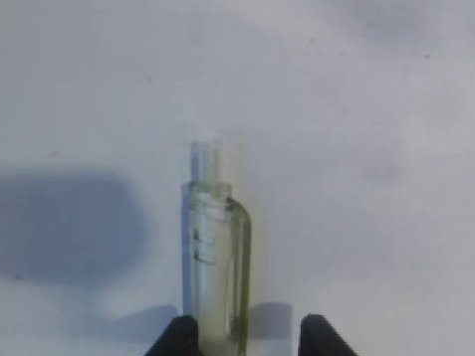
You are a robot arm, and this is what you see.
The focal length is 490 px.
I can touch the pen at <215, 278> with my fingertips by moving 0.008 m left, 0.017 m up and 0.007 m forward.
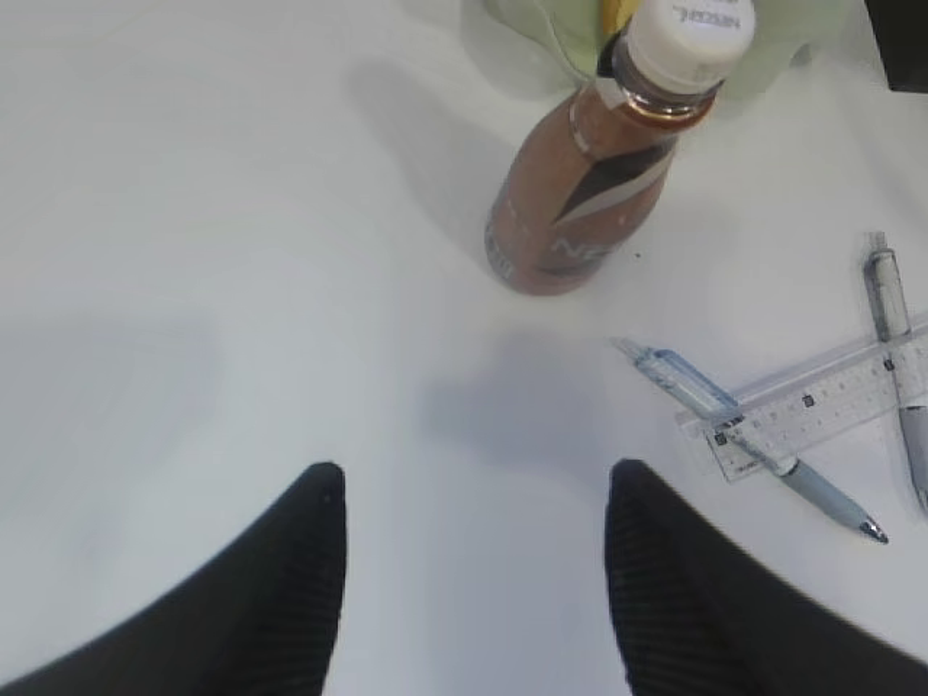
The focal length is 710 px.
I can touch the coffee at <603, 161> with my fingertips by moving 0.043 m right, 0.038 m up and 0.141 m forward.
